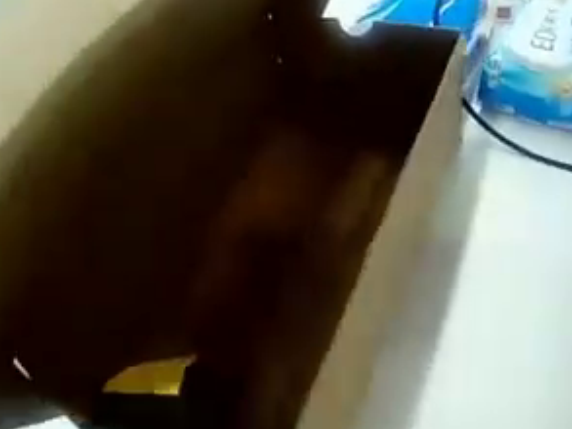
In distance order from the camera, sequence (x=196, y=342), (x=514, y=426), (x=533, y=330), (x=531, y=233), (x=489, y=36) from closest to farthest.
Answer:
1. (x=514, y=426)
2. (x=533, y=330)
3. (x=531, y=233)
4. (x=196, y=342)
5. (x=489, y=36)

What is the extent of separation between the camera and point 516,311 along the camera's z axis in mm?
205

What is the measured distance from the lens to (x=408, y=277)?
0.769ft

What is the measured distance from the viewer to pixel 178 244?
0.27m

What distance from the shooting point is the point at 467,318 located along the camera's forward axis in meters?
0.21

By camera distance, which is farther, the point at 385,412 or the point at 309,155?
the point at 309,155

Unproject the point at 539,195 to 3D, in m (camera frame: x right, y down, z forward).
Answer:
(0.171, -0.011, 0.241)

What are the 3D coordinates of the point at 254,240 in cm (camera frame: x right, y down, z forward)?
(-2.3, 1.8, 29.2)

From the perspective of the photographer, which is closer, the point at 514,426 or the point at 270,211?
the point at 514,426

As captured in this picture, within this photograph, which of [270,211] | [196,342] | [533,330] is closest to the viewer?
[533,330]

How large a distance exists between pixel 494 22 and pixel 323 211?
0.29 metres

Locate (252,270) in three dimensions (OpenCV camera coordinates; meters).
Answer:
(-0.023, 0.037, 0.278)

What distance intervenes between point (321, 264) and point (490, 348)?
0.12m

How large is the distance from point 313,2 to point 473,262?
0.21 m

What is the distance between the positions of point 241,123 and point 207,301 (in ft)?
0.42

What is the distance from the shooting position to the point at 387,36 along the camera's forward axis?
252 mm

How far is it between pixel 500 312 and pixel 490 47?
27.6 centimetres

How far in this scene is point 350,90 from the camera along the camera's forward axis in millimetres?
304

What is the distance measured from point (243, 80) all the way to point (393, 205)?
172 millimetres

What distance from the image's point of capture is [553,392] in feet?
0.56

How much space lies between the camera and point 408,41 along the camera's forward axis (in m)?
0.24

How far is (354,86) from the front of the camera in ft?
0.98
